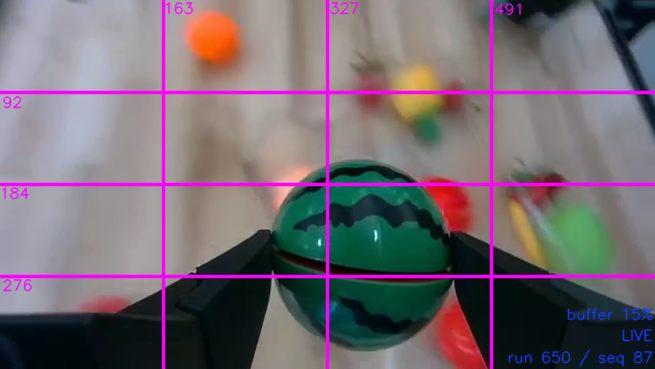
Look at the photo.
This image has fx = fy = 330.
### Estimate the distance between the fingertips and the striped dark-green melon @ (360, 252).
roughly 2.3 cm

